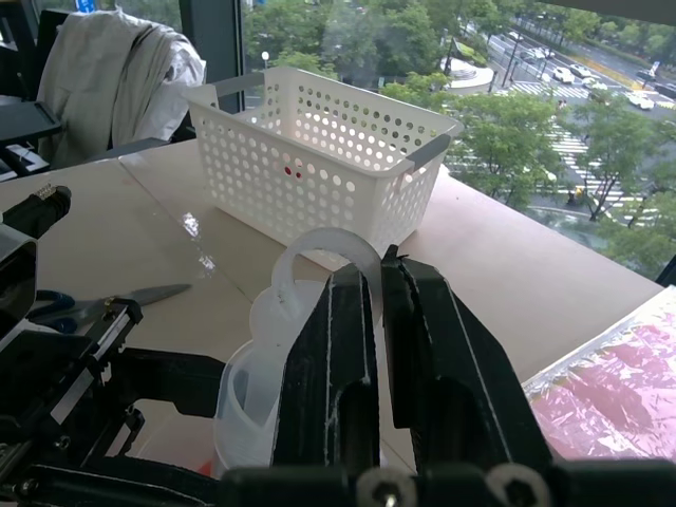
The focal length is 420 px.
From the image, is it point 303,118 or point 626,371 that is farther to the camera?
point 303,118

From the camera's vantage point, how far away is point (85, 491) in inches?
4.67

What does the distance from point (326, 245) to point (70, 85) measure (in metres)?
1.309

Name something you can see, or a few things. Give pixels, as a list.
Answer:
- plunger [322, 259]

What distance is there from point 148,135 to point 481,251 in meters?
0.885

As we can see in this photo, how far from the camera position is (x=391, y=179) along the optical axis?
0.330 m

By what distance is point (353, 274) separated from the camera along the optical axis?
0.273 ft

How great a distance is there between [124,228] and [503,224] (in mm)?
423

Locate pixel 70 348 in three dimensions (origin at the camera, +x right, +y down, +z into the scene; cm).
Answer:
(-9.6, 3.6, 15.4)

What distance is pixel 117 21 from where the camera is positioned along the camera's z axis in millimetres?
1037

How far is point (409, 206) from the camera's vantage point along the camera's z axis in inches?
15.82

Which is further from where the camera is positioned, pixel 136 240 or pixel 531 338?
pixel 136 240

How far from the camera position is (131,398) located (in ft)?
0.579

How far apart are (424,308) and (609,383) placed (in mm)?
324

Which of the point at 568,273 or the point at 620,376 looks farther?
the point at 568,273

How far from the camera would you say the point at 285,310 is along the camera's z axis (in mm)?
100

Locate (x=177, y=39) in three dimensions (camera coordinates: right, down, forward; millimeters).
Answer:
(-376, -536, 1036)

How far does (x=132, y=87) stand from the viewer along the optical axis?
1.062 m
